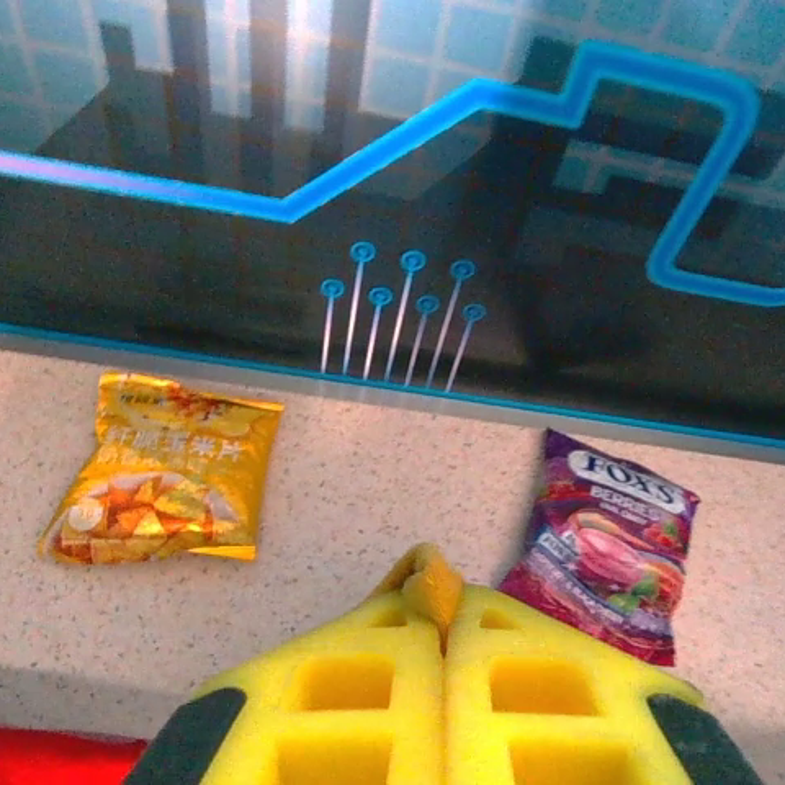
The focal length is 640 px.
Query: From where this photo was taken, how far away is the yellow snack packet seen at <170, 481>?
Result: Around 418 millimetres
Query: will need to grip the yellow snack packet seen at <170, 481>, how wide is it
Result: Around 115 millimetres
Query: Checking: how far is the magenta snack packet seen at <610, 524> from the yellow snack packet seen at <170, 481>?
Result: Around 309 millimetres
